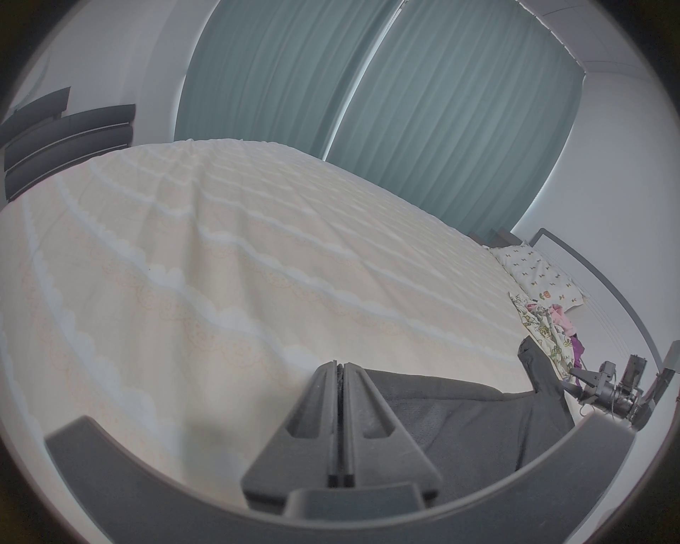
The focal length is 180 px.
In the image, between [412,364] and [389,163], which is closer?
[412,364]

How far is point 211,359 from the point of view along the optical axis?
0.289 ft

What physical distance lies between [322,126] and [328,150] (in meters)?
0.19

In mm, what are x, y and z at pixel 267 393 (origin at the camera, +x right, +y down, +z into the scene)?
(-41, 69, 89)

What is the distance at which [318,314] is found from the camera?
0.15 m

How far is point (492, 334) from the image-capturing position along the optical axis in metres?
0.25

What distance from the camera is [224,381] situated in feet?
0.27

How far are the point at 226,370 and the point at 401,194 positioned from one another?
1.54 m

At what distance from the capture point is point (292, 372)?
10.5 cm

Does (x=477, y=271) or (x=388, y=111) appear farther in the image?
(x=388, y=111)

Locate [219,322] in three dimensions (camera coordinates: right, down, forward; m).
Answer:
(-0.079, 0.033, 0.107)

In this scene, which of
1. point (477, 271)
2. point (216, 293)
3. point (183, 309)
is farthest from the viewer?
point (477, 271)

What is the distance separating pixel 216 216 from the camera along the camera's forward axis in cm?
18.8

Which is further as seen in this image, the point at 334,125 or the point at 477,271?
the point at 334,125

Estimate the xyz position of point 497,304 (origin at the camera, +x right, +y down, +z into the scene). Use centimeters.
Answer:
(39.8, 8.1, 37.3)

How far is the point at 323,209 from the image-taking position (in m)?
0.33

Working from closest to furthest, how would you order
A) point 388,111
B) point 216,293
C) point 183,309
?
point 183,309, point 216,293, point 388,111

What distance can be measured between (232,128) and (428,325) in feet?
6.09

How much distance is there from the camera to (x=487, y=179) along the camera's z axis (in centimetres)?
115.7

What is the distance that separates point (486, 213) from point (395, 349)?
1.83 m

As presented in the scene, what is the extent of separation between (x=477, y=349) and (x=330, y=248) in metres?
0.24

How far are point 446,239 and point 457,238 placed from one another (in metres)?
0.25

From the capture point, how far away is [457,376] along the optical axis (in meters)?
0.15
